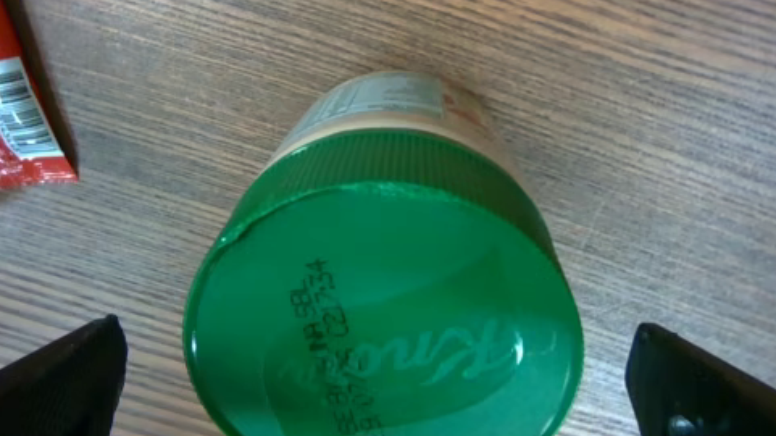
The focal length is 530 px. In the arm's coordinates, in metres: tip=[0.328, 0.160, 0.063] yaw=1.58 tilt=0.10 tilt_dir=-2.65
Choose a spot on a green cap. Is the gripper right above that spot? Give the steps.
Green cap: pixel (383, 327)
Going straight down, the gripper lands at: (374, 347)
Offset right in the picture ≈ 0.002 m
Offset up in the picture ≈ 0.014 m
Picture right, in the arm's axes = (cos(yaw), sin(yaw)) = (cos(1.58), sin(1.58)) = (-0.009, 1.000)
Picture up, in the arm's axes = (-sin(yaw), cos(yaw)) = (-1.000, -0.009)
Move = offset right × picture right + offset up × picture up = 0.002 × (-0.009, 1.000) + 0.014 × (-1.000, -0.009) = (-0.014, 0.002) m
New position = tip + move = (0.328, 0.160) + (-0.014, 0.002) = (0.314, 0.162) m
Length of the move = √((-0.014)² + 0.002²) = 0.014 m
Lined up (within 0.02 m)? 0.014 < 0.02, so yes
